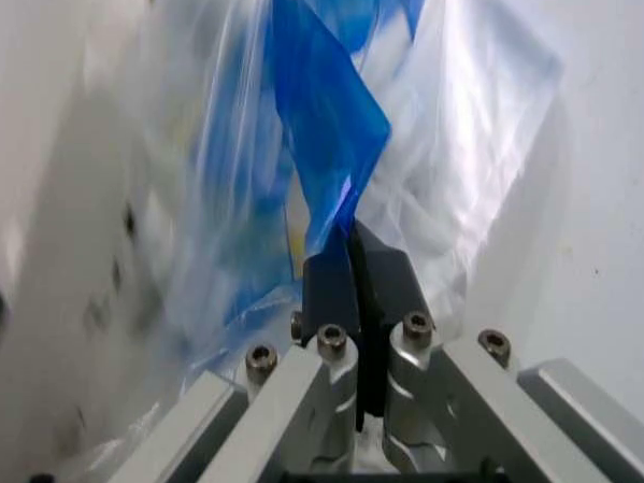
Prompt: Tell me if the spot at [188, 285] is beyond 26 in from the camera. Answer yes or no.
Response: no

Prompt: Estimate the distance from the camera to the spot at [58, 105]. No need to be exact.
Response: 15 in

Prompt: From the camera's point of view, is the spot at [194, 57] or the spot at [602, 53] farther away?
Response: the spot at [194, 57]

